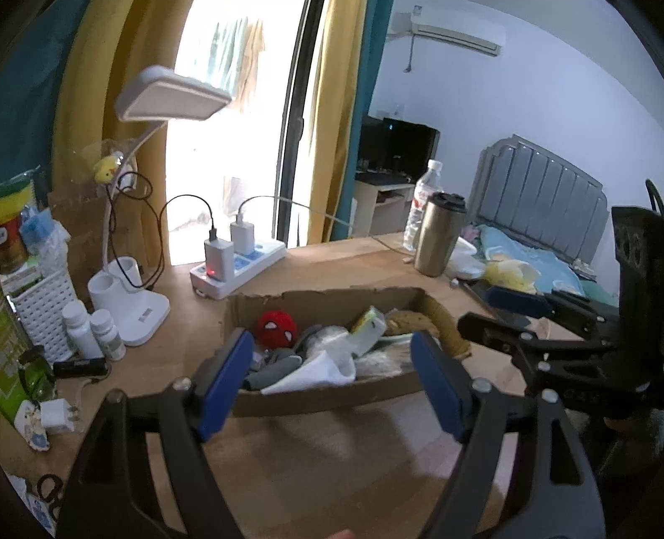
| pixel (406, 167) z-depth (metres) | 1.78 |
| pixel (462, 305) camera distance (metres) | 0.44 |
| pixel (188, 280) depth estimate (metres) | 0.39 |
